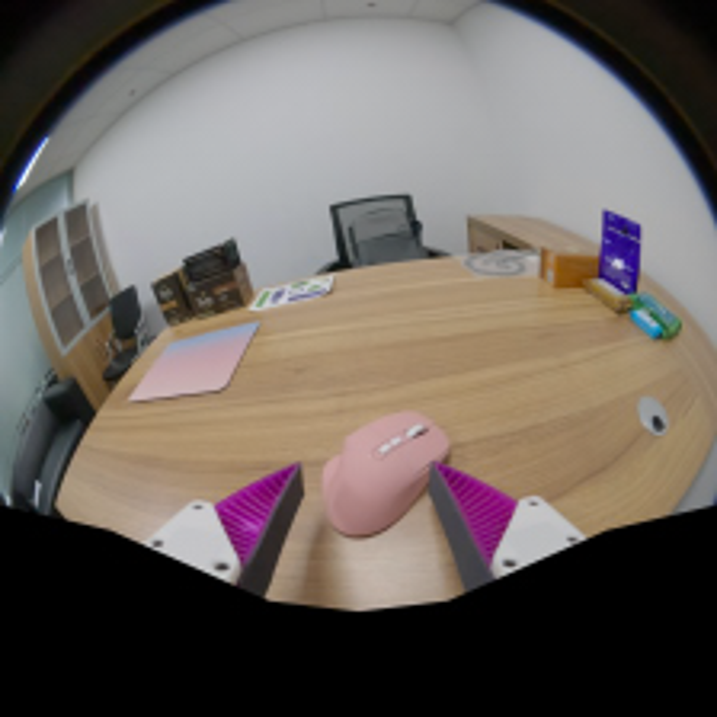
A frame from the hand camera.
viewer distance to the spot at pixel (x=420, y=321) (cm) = 43.5
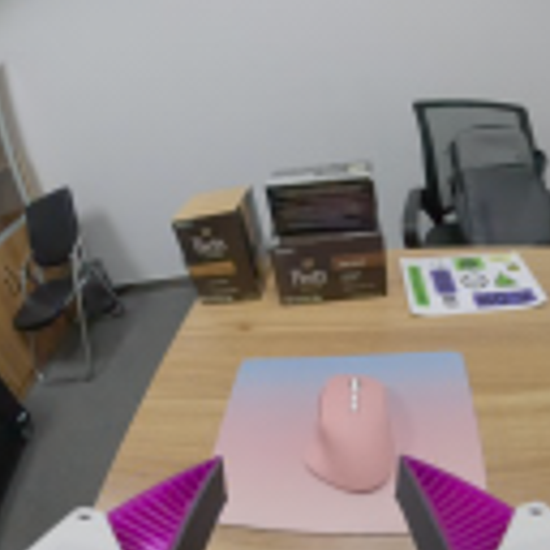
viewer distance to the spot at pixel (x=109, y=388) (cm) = 156.8
